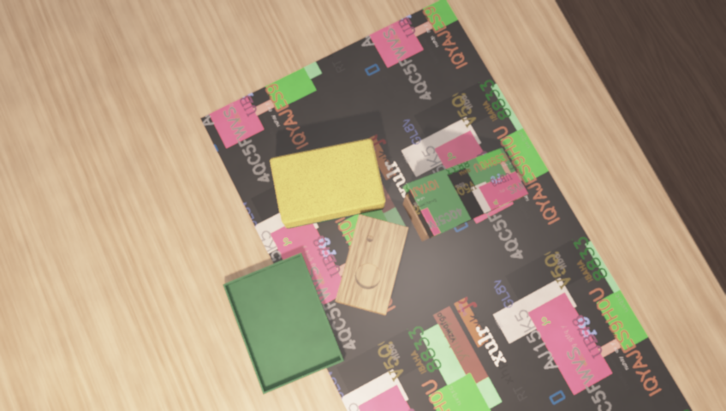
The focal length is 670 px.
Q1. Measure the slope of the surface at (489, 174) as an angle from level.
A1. 27 deg

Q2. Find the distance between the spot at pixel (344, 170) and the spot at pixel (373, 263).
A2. 103 mm

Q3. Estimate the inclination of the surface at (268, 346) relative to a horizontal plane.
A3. 0 deg

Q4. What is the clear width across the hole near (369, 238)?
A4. 7 mm

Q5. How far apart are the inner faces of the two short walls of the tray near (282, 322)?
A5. 120 mm

